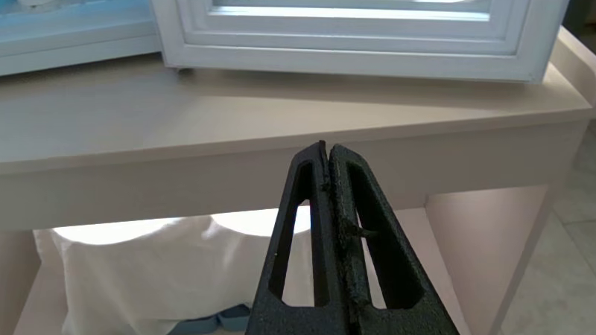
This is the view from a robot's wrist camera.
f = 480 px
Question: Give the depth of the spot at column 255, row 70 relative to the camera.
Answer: around 524 millimetres

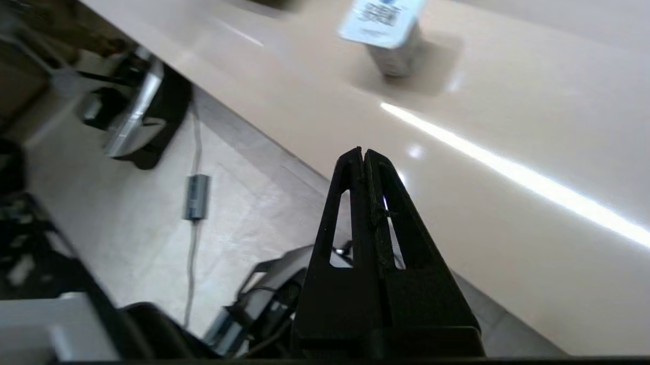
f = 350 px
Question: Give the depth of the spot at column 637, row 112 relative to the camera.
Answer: around 245 millimetres

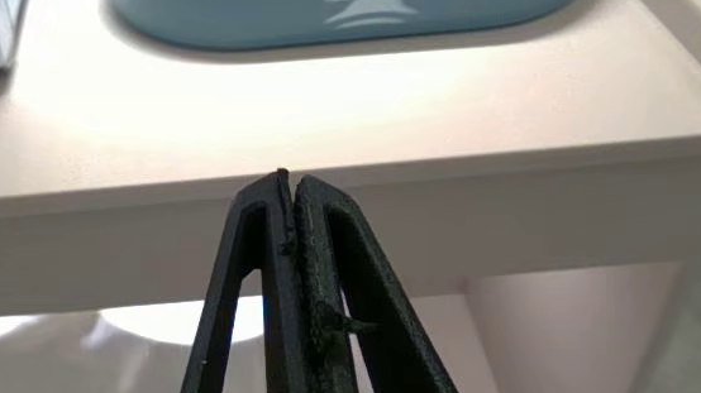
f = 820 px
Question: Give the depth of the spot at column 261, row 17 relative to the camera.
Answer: around 513 millimetres

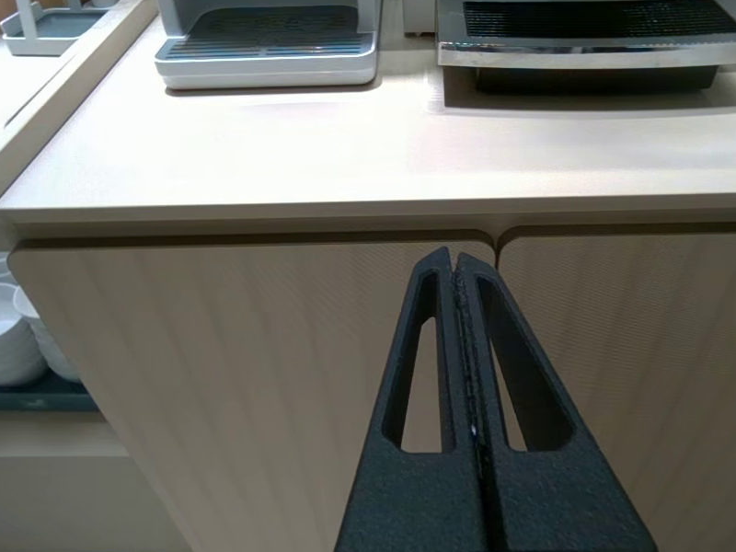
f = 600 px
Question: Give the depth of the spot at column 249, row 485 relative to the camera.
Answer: around 738 millimetres

